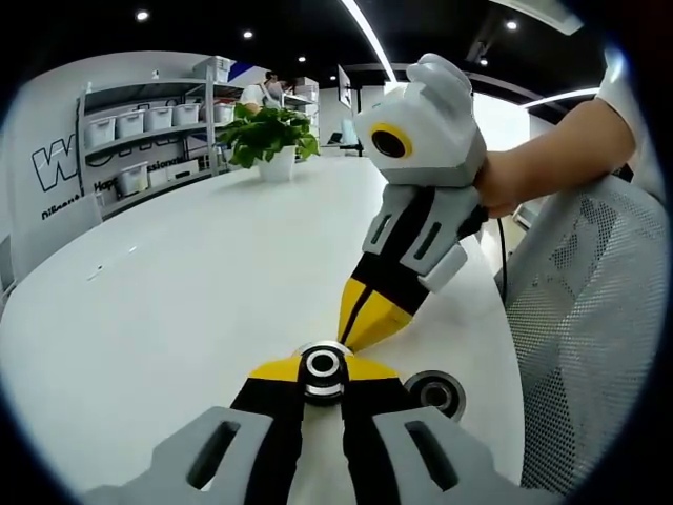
Q: Work out which of point (414, 87) and point (323, 360) is closer to the camera.
A: point (414, 87)
Q: From where this photo was taken, how far away is point (192, 331) (m)?
A: 0.159
Q: Depth reading at point (289, 186) (m)?
A: 0.655
Q: Work out how far point (290, 211) is from the camera's viewpoint. I need it in m.
A: 0.431
Q: Depth reading at point (482, 180) (m)?
A: 0.127
Q: i need the depth for point (170, 365)
I need it in m.
A: 0.125
Q: Point (192, 331) to point (170, 365), how far (m)?
A: 0.040
